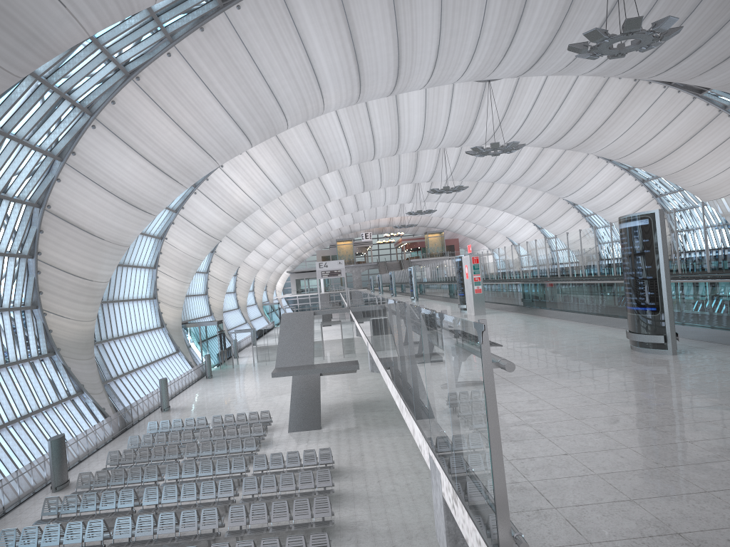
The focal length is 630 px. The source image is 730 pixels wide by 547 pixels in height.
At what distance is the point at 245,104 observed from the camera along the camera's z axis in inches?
1131

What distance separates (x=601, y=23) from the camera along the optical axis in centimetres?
2950

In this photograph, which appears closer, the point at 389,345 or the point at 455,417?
the point at 455,417

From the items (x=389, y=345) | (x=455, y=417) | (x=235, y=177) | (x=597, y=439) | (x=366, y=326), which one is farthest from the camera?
(x=235, y=177)

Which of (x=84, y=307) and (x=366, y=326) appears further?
(x=84, y=307)

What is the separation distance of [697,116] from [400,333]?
1869 inches

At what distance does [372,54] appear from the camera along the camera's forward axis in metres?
28.9

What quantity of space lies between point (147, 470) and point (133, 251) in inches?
913

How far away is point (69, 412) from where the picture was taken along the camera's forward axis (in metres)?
28.6

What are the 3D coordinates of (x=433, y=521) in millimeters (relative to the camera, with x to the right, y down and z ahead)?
(1741, 6352, 16163)

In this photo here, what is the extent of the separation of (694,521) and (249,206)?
47.5 m

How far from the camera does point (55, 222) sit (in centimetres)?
2756

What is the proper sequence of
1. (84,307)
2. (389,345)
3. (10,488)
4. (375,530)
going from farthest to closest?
(84,307) > (10,488) > (375,530) > (389,345)

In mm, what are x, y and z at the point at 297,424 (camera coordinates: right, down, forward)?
(-3004, 6724, 28195)

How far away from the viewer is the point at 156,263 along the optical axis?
4602cm

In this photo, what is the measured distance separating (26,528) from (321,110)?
23.8 meters

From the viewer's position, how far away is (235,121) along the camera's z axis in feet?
96.6

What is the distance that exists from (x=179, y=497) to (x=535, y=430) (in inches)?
644

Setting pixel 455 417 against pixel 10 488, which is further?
pixel 10 488

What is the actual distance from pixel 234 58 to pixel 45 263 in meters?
12.4

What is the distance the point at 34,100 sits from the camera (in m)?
21.6

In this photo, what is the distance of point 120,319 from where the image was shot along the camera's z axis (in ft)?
128

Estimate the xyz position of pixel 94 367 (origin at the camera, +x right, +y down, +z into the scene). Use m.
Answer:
(-13.69, 4.74, 32.00)
